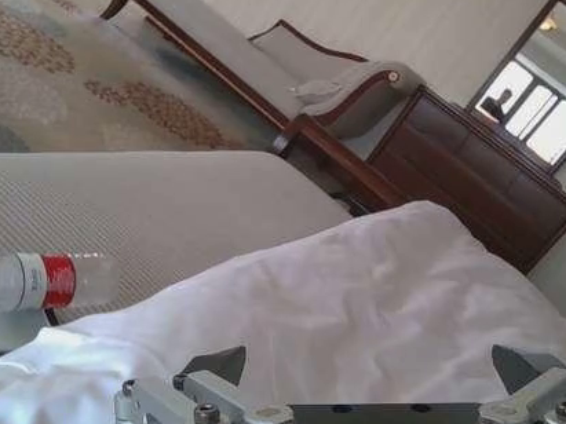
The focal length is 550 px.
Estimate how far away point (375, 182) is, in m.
1.773
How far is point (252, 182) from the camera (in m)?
1.391
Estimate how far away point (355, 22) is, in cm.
360.0
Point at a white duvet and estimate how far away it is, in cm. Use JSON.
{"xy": [386, 307], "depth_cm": 76.3}
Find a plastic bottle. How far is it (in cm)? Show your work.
Location: (15, 281)
Opposite edges: (9, 255), (11, 310)
Apparent size = √((11 − 9)² + (310 − 255)²) = 55 px
Real size ≈ 5.8 cm
Depth = focal length × real size ÷ apparent size = 550 × 5.8 ÷ 55 = 58.0 cm
